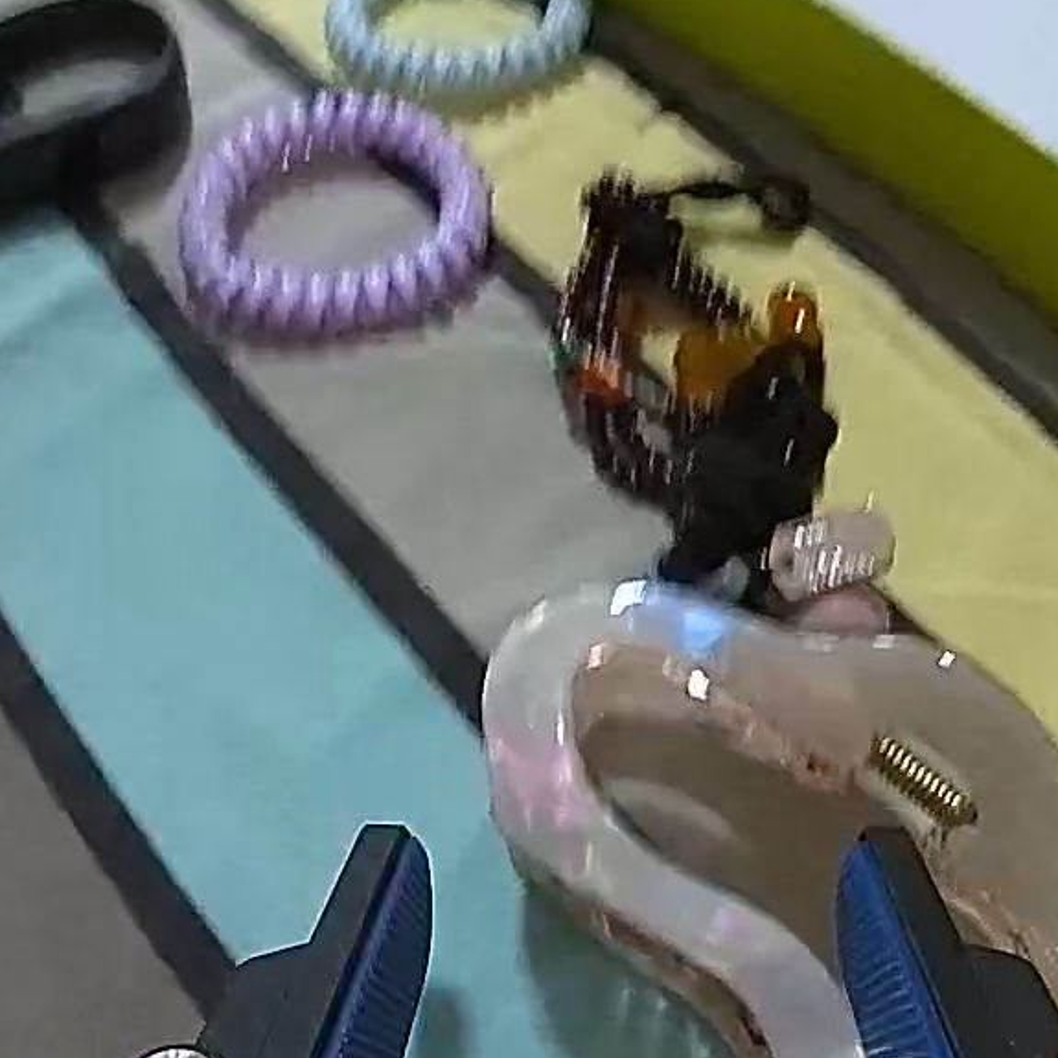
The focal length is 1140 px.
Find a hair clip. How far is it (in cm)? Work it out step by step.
Position in the image: (782, 814)
Opposite edges: (654, 978), (914, 638)
Size in pixels = sqrt((914 - 654)^2 + (978 - 638)^2) = 428 px
Real size ≈ 4.6 cm
Depth = focal length * real size / size in pixels = 1140 * 4.6 / 428 = 12.3 cm
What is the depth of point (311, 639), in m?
0.153
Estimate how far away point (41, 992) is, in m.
0.126
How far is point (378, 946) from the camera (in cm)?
9.6
